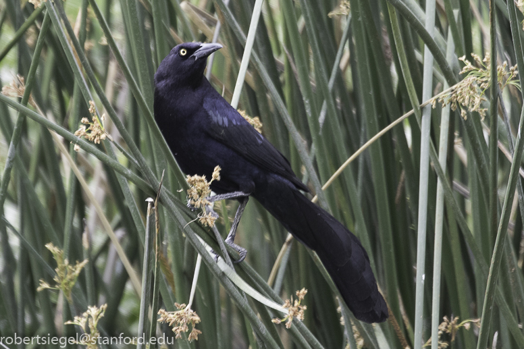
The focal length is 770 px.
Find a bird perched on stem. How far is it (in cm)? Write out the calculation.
Location: (253, 172)
Opposite edges: (158, 69), (387, 316)
Apparent size = √((387 − 158)² + (316 − 69)²) = 337 px
Real size ≈ 42.3 cm
Distance = focal length × real size / apparent size = 770 × 42.3 / 337 = 96.6 cm
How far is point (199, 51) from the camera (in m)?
0.974
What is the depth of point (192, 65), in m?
0.988
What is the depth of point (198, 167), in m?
0.972
